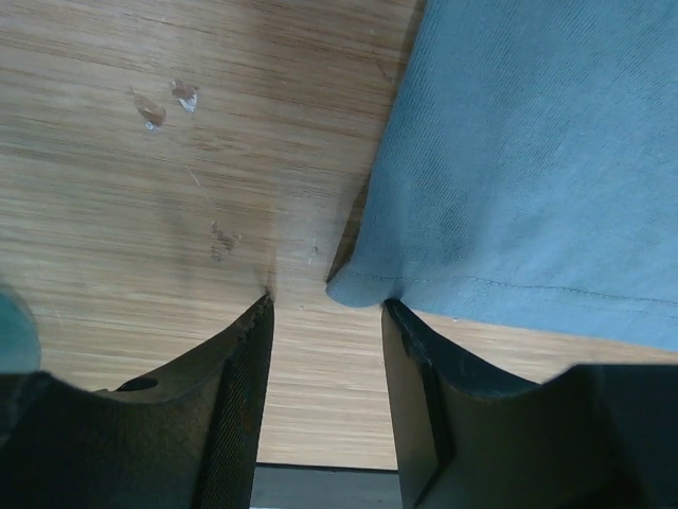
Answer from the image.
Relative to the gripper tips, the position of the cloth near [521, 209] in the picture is higher.
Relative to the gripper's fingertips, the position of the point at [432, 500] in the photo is lower.
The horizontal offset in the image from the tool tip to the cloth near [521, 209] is 5.5cm to the right.
